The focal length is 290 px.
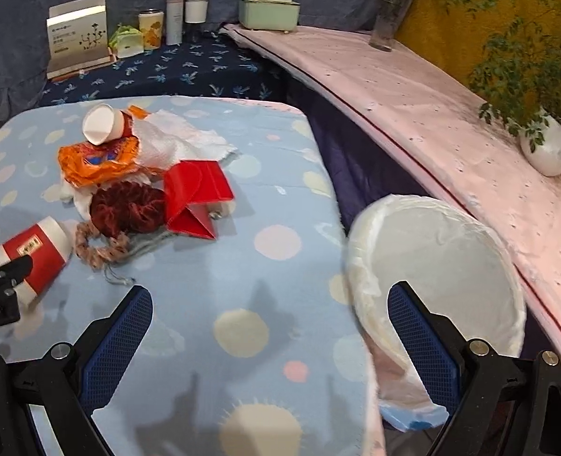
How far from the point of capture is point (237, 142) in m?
0.414

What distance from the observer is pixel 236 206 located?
332 millimetres

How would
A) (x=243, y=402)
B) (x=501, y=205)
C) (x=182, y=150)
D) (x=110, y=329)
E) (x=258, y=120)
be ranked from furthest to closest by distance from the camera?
(x=258, y=120)
(x=501, y=205)
(x=182, y=150)
(x=243, y=402)
(x=110, y=329)

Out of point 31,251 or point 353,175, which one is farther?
point 353,175

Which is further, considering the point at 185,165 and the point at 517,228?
the point at 517,228

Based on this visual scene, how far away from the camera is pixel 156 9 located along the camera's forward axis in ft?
2.382

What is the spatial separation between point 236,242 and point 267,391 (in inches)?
5.94

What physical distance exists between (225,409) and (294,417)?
53mm

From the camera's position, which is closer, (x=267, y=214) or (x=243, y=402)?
(x=243, y=402)

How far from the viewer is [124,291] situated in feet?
0.788

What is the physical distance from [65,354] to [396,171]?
66.2 cm

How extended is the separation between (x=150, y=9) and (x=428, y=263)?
1.077 meters

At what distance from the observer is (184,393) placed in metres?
0.194

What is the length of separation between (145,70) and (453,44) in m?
1.069

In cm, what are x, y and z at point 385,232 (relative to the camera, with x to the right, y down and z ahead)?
(13.9, 0.8, 37.2)

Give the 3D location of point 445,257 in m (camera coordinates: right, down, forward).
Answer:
(0.249, 0.048, 0.394)

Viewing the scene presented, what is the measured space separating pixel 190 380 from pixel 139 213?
0.524ft

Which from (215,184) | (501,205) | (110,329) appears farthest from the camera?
(501,205)

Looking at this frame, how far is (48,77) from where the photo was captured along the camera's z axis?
0.553m

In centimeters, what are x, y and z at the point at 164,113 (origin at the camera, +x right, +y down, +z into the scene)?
(-18.6, -18.2, 42.0)

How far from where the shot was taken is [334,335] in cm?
24.6

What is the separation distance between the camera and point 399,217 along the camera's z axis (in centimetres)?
36.1

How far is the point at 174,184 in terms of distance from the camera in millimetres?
277
